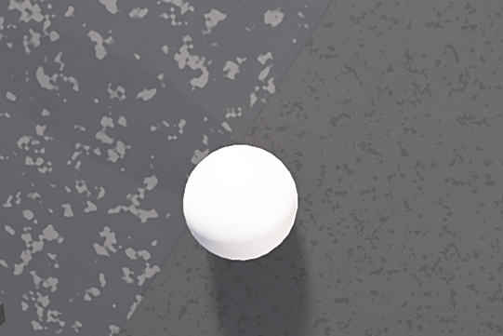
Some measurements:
how far ahead of the gripper tips is the ball seen at (240, 202) along its axis
Give it in mm. Digits only. 60
I want to touch the spot at (211, 148). How should I move, in my own frame (mm)? Digits only. Use signs: + is right and up and forward. [-27, 10, 100]
Which direction along each gripper axis, and how far, to get the fingertips on the spot at (248, 321) (mm)? Digits only. Count right and up and forward as positive. [-13, -62, 97]
To get my fingers lined up with the ball seen at (240, 202), which way and how far do I move sideways (mm)? Digits only. Positive means right. -11
I'd like to know the vertical offset, gripper frame, from my fingers' line to the ball seen at (240, 202). Give it in mm. Digits only. Positive means up. 2
left shift needed to align gripper with the spot at (149, 280)? (yes/no) yes
Still short of the spot at (149, 280) after the jaws advance 50 millimetres straight ahead? (yes/no) yes
